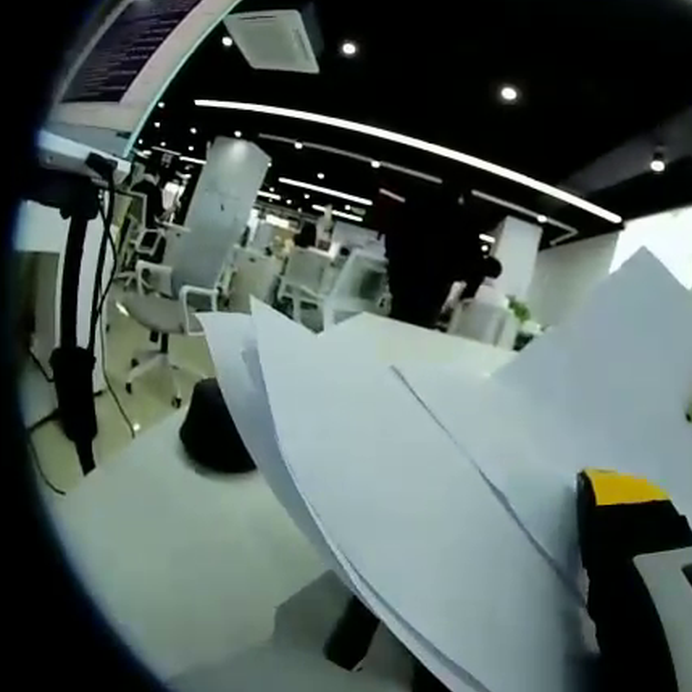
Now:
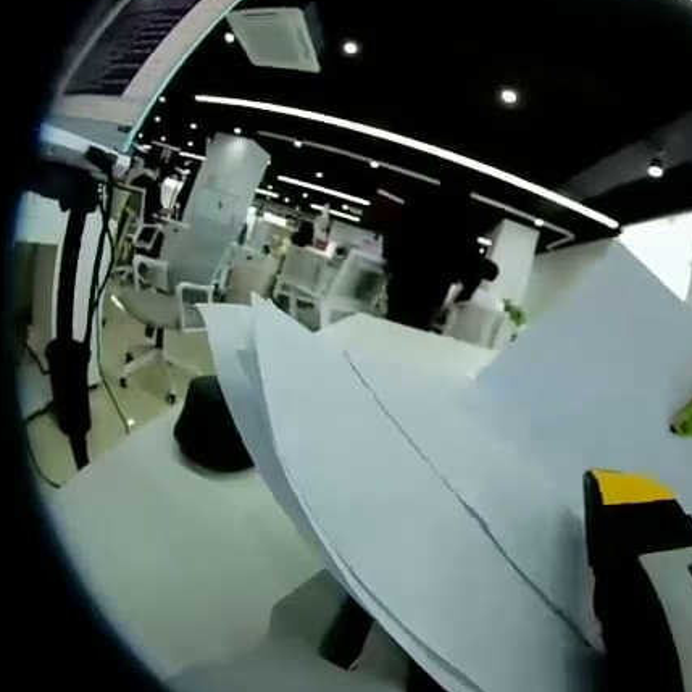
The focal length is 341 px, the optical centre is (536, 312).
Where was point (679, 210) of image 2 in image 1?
[682, 204]
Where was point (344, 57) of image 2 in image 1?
[343, 58]
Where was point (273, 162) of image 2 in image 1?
[274, 164]
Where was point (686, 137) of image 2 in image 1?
[687, 132]
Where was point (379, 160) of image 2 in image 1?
[381, 160]
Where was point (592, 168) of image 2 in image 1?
[595, 163]
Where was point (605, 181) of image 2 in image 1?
[608, 176]
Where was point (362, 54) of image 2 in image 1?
[361, 54]
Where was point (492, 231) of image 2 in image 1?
[495, 228]
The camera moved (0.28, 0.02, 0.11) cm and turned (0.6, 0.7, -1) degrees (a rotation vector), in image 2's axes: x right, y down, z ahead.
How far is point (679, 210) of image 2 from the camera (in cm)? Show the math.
Same point in image 1: (682, 204)
Lens distortion: too large to triangulate
Depth ≈ 399.4 cm
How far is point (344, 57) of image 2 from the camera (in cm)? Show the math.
Same point in image 1: (343, 58)
Lens distortion: too large to triangulate
Depth ≈ 234.8 cm
